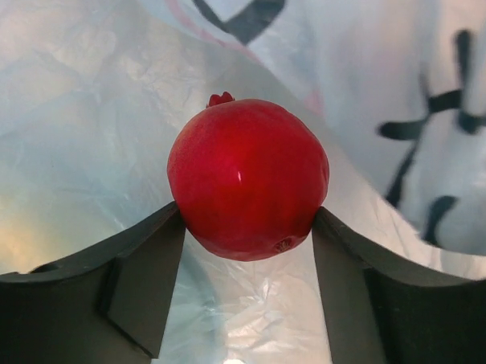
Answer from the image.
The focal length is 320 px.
does the gripper need to shift right to line up with the plastic bag at pixel (102, 83) -> no
distance left right from fingers to the bright red fruit? -> I'd say 3 millimetres right.
After a 55 millimetres push forward along its pointing axis, is the end effector still shy of the plastic bag at pixel (102, 83)? -> yes
What's the range from the camera to the bright red fruit? -> Its depth is about 118 millimetres.
